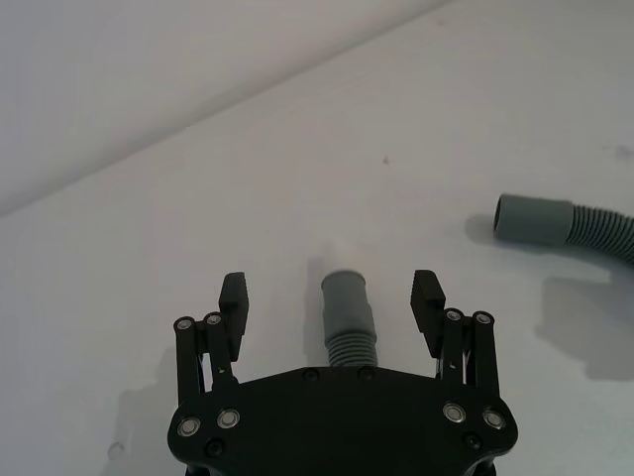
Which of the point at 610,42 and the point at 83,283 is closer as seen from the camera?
the point at 83,283

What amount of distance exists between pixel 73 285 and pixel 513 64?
466 mm

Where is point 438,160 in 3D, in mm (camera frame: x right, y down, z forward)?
(95, -62, 302)

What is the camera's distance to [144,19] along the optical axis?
272 mm

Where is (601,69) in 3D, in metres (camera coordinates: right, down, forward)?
(0.317, -0.188, 0.428)

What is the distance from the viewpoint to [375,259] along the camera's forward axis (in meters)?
0.233

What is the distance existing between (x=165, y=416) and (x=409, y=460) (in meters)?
0.124

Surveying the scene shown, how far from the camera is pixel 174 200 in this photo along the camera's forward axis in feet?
0.841

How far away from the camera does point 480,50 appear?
44.7 cm

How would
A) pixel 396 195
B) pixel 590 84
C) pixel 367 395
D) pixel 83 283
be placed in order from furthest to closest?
pixel 590 84 > pixel 396 195 > pixel 83 283 > pixel 367 395

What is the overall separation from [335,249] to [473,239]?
9.0 centimetres

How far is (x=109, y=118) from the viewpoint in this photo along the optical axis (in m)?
0.291

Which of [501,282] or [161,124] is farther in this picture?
[161,124]

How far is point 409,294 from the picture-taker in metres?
0.218

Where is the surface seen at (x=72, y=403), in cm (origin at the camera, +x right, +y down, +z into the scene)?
(-10.7, 7.2, 16.9)

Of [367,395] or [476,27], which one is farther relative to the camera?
[476,27]

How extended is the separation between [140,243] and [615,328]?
274mm

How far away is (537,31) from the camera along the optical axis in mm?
494

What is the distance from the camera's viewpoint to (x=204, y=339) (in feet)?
0.466

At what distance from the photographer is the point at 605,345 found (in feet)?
0.672

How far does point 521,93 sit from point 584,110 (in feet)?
0.196

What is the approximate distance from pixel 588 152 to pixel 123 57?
375 mm

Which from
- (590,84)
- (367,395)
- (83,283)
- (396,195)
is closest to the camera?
(367,395)
